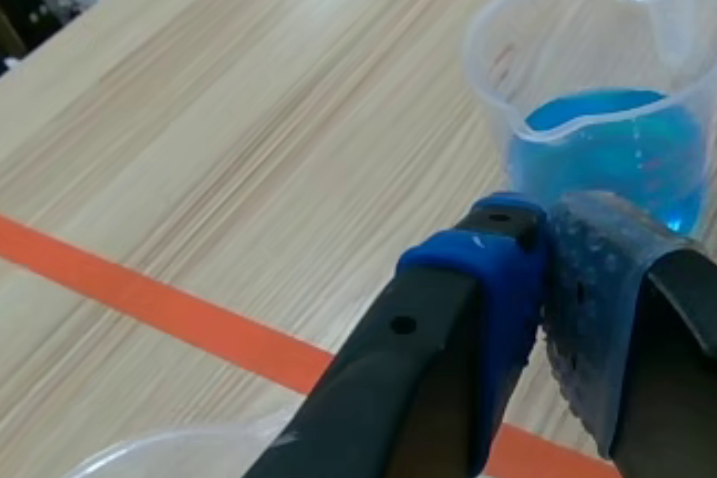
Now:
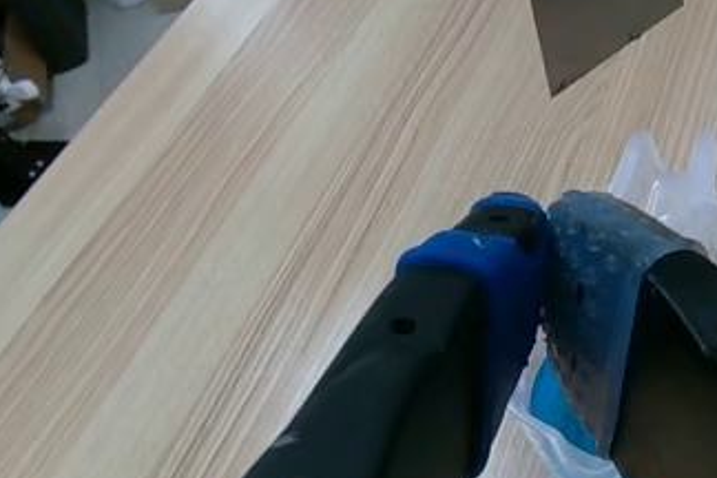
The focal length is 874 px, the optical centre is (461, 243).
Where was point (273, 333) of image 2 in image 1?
[296, 114]
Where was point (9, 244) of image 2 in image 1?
[77, 37]
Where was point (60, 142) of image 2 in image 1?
hidden
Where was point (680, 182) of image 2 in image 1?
out of view
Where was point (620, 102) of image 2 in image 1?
out of view
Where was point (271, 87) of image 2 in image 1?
out of view
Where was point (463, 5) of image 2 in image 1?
out of view
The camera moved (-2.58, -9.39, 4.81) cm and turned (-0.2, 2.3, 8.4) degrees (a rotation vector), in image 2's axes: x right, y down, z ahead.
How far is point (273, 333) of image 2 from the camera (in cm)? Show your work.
In image 1: (296, 114)
Lens distortion: small
With the camera's turn undone = (296, 114) rotated by (0.2, -2.3, -8.4) degrees = (242, 138)
Parallax in y = 138 − 333 = -195 px
Pixels from centre = 138 − 243 = -105 px
Depth = (focal length × move down − pixels from centre × move ahead) / parallax = (874 × (-9.39) − (-105) × 4.81) / (-195) = (-8206.86 − (-505.05)) / (-195) = -7701.81 / (-195) = 39.5 cm
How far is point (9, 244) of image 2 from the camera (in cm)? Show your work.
In image 1: (77, 37)
Lens distortion: small
With the camera's turn undone = (77, 37) rotated by (0.2, -2.3, -8.4) degrees = (7, 92)
Parallax in y = 92 − 244 = -152 px
Pixels from centre = 92 − 243 = -151 px
Depth = (focal length × move down − pixels from centre × move ahead) / parallax = (874 × (-9.39) − (-151) × 4.81) / (-152) = (-8206.86 − (-726.31)) / (-152) = -7480.55 / (-152) = 49.2 cm
